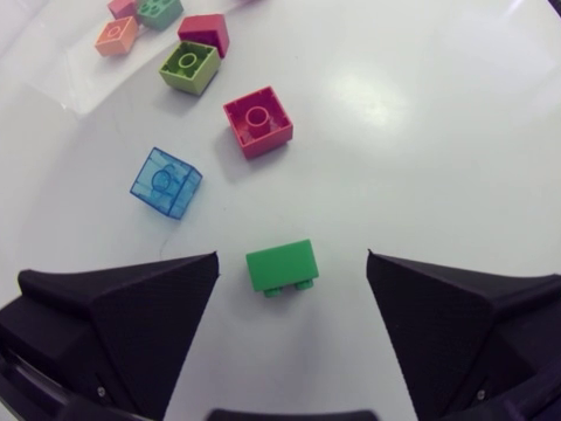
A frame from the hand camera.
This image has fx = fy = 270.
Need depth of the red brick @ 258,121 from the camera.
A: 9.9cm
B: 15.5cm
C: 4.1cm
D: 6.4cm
B
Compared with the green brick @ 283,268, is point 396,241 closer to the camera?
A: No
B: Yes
A
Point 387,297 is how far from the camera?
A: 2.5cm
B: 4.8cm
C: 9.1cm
C
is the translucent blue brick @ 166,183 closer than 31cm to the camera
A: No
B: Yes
B
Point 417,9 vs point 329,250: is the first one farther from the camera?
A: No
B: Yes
B
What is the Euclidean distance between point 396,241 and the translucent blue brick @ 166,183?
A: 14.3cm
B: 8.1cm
A
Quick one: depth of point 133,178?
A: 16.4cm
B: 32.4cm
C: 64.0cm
A
